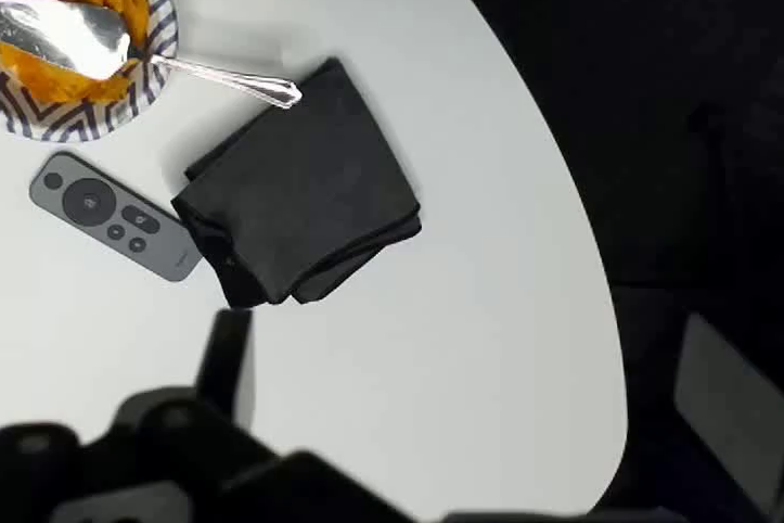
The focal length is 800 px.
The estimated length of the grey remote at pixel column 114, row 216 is 5.6 inches.
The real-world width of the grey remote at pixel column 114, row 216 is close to 1.9 inches.
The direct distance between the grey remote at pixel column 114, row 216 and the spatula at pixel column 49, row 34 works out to 5.7 inches.
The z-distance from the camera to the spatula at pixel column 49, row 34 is 20.8 inches.
